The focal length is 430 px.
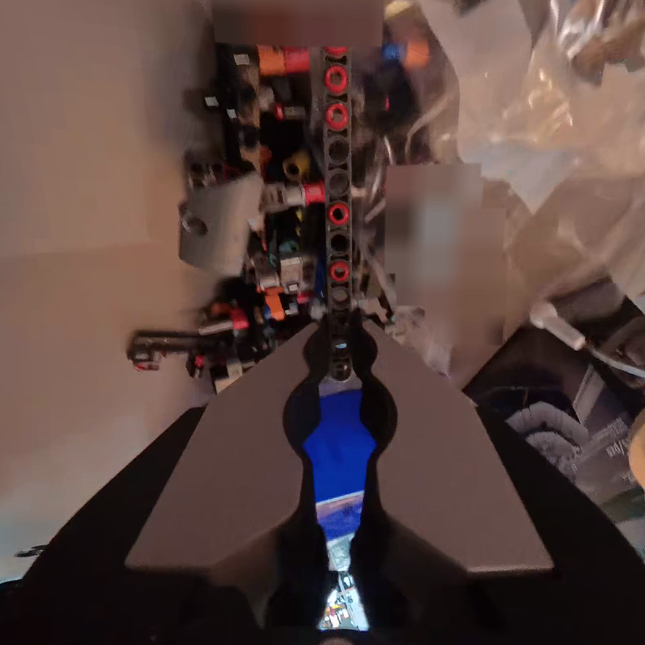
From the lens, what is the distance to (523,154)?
0.700 ft

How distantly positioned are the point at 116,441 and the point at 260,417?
1.026ft

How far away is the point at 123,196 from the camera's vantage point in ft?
0.63

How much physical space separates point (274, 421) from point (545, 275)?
0.36 meters

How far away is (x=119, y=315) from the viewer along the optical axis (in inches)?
9.62

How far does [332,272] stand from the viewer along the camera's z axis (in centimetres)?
13.0

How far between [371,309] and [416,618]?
0.17 meters

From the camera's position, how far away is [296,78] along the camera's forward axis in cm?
15.8

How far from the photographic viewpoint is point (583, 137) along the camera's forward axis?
0.25 m

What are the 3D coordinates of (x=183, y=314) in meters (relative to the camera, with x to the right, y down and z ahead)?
(-0.081, -0.002, 0.261)

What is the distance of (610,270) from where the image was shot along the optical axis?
416 mm

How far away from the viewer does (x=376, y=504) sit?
0.07 meters

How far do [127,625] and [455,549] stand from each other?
0.05 m

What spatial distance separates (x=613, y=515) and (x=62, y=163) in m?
0.48

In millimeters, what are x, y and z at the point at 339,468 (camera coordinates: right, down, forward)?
(14, 122, 344)

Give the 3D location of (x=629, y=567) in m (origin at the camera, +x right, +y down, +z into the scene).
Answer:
(0.045, 0.036, 0.059)

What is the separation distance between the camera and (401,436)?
8.5 centimetres
